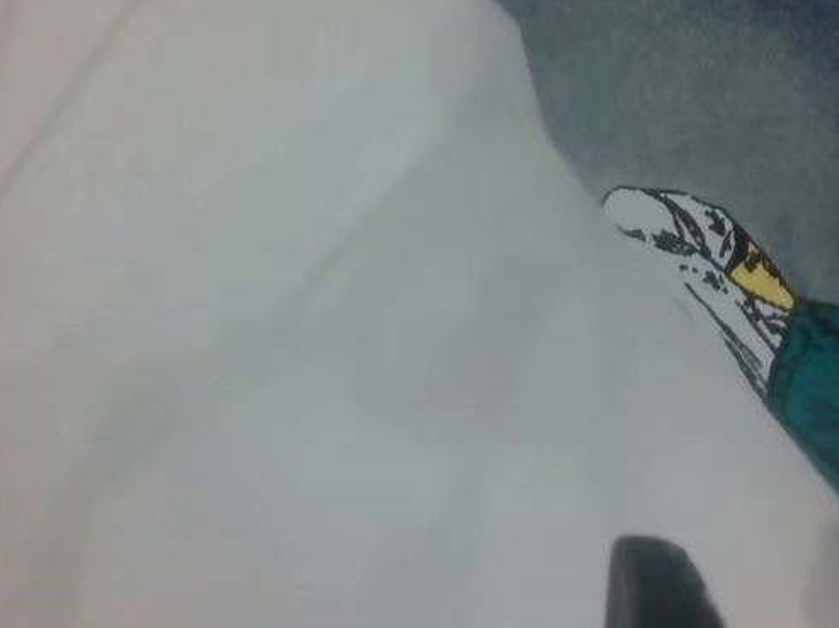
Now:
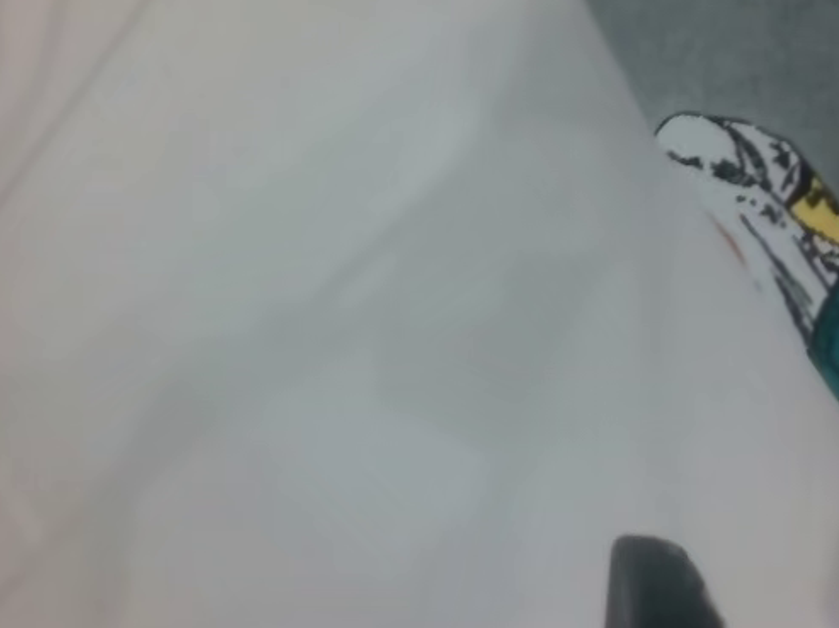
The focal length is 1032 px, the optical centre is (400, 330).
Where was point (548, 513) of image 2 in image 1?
[511, 528]
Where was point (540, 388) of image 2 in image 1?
[502, 404]
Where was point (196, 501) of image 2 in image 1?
[157, 519]
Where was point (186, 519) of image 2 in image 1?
[146, 538]
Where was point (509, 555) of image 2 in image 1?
[472, 571]
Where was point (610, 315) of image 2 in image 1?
[570, 330]
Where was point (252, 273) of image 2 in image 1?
[213, 287]
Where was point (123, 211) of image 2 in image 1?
[81, 225]
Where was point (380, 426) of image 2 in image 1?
[342, 442]
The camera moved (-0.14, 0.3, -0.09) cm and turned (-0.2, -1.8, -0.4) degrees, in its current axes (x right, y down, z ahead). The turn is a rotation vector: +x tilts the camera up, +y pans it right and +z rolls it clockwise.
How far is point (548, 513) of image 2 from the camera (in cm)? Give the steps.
In image 1: (511, 528)
Lens distortion: small
Corrected for the turn = (511, 528) rotated by (0.2, 1.8, 0.4) degrees = (542, 526)
Disparity in y = 526 - 513 = 13 px
Pixels from centre = 526 - 330 = 196 px
Depth = (focal length * move down - pixels from centre * move ahead) / disparity = (1032 * 0.3 - 196 * (-0.09)) / 13 = (309.6 - (-17.64)) / 13 = 327.24 / 13 = 25.2 cm
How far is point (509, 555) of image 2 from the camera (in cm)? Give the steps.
In image 1: (472, 571)
Lens distortion: small
Corrected for the turn = (472, 571) rotated by (0.2, 1.8, 0.4) degrees = (503, 568)
Disparity in y = 568 - 555 = 13 px
Pixels from centre = 568 - 330 = 238 px
Depth = (focal length * move down - pixels from centre * move ahead) / disparity = (1032 * 0.3 - 238 * (-0.09)) / 13 = (309.6 - (-21.42)) / 13 = 331.02 / 13 = 25.5 cm
